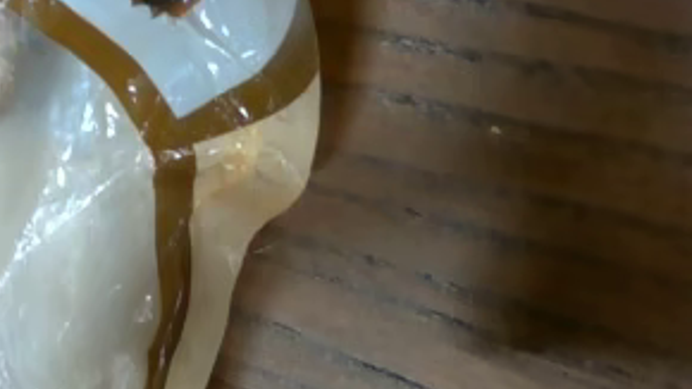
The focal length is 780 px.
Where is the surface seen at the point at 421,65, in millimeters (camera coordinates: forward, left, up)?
(104, -9, 17)

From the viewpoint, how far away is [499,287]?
11.1 centimetres

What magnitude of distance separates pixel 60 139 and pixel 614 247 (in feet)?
0.24

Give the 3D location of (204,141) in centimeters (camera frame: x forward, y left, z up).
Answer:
(9.4, 1.8, 0.6)

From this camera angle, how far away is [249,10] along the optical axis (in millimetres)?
89

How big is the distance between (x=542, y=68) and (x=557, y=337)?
0.04 meters

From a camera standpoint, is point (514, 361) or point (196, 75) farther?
point (514, 361)

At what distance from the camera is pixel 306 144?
0.337 feet

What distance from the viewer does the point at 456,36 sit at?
10.2cm

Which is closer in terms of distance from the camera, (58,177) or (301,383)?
(58,177)

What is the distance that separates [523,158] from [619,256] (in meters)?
0.02

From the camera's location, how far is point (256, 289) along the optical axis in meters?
0.12

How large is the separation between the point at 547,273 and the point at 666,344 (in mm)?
18

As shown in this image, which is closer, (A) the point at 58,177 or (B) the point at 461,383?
(A) the point at 58,177

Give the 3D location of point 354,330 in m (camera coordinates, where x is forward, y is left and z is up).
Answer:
(0.118, -0.001, -0.021)

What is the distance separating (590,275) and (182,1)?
6.4 centimetres

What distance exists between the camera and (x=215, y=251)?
10.5cm

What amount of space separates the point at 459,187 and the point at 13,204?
0.196 ft

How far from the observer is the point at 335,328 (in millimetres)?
119

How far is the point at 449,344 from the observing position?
0.379 feet

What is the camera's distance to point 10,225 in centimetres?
9.8
